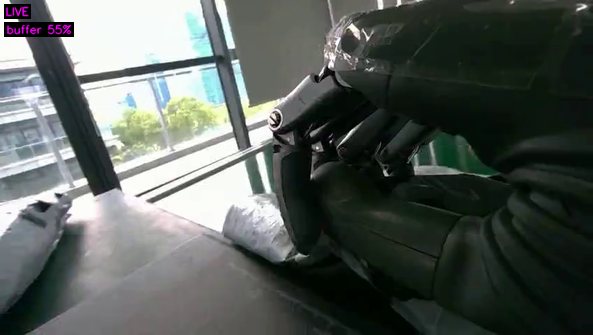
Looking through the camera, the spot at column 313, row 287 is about eighteen centimetres away.
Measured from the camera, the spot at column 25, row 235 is twenty-nine centimetres away.
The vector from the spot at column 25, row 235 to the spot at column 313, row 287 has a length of thirty centimetres.
